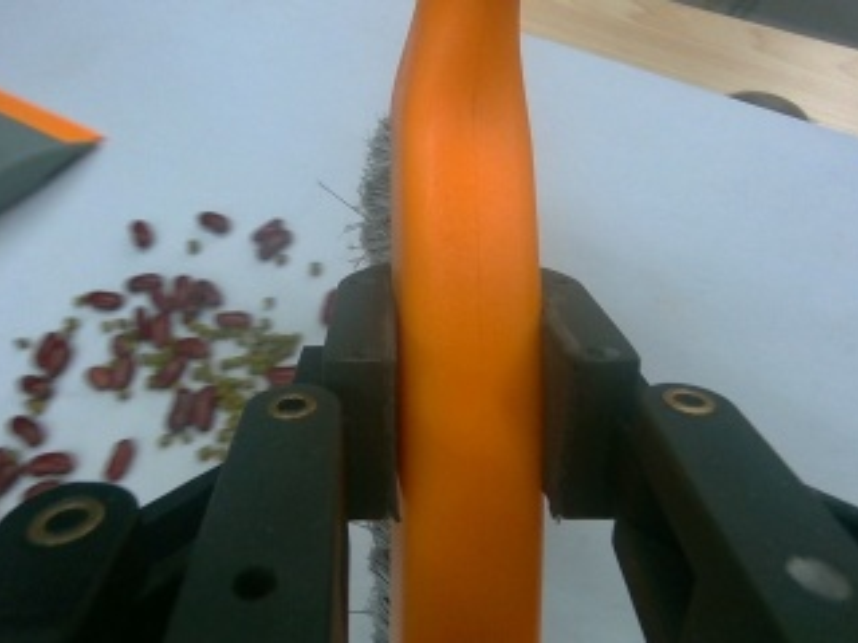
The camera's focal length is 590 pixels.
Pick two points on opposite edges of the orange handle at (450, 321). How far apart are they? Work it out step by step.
Actual size ≈ 1.9 cm
Edges: (398, 321), (537, 321)
Apparent size = 537 − 398 = 139 px
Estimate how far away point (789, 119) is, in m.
0.28
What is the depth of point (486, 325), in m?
0.07
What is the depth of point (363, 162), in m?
0.28
